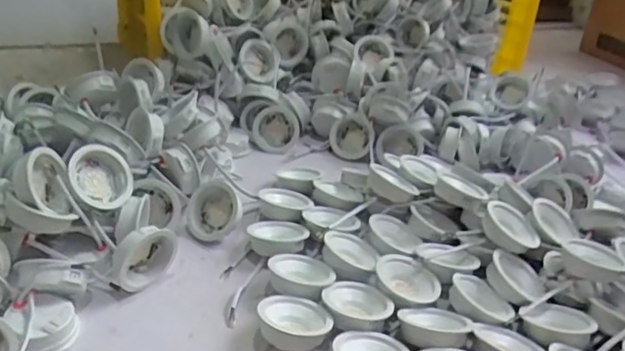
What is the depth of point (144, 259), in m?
0.573
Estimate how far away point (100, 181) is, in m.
0.604
